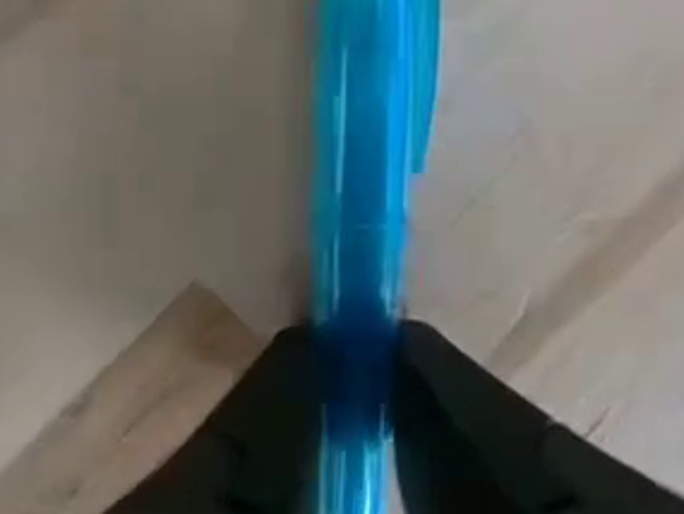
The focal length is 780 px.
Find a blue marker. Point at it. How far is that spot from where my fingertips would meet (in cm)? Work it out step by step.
Where the fingertips would meet: pixel (362, 354), depth: about 10.9 cm
Blue marker: pixel (375, 92), depth: about 7.9 cm
Forward = object depth - fingertip depth = 7.9 - 10.9 = -3.0 cm
Right of the fingertips: about -0.2 cm
Down from the fingertips: about -3.2 cm
Total distance = sqrt(forward^2 + right^2 + down^2) = sqrt((-3.0)^2 + (-0.2)^2 + (-3.2)^2) = 4.4 cm
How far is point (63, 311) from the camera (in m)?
0.084
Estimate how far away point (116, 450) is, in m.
0.089
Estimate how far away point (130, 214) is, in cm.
8.2
